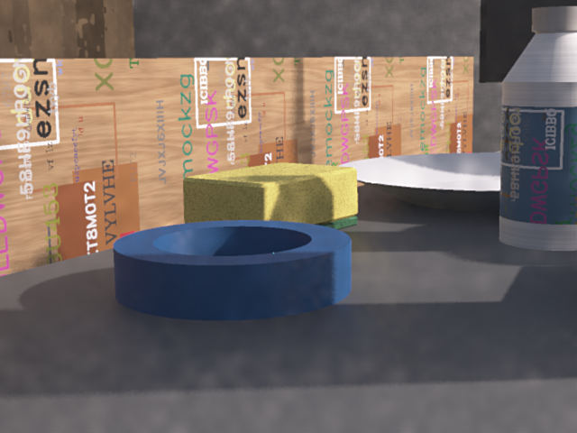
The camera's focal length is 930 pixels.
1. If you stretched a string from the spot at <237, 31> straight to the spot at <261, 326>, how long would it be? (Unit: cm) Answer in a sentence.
The 3D distance between the spot at <237, 31> and the spot at <261, 326> comes to 385.5 cm.
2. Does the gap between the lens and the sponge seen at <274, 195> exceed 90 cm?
nope
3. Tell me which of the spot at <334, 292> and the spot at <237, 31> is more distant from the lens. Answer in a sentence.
When the spot at <334, 292> and the spot at <237, 31> are compared by camera distance, the farther is the spot at <237, 31>.
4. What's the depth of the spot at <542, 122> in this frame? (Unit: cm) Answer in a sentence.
From where the picture was taken, the spot at <542, 122> is about 51.7 cm away.
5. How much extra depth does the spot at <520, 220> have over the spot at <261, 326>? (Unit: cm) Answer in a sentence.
From the viewpoint, the spot at <520, 220> is farther than the spot at <261, 326> by approximately 15.0 cm.
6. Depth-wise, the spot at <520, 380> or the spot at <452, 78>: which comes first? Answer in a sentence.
Between the spot at <520, 380> and the spot at <452, 78>, the one closer to the camera is the spot at <520, 380>.
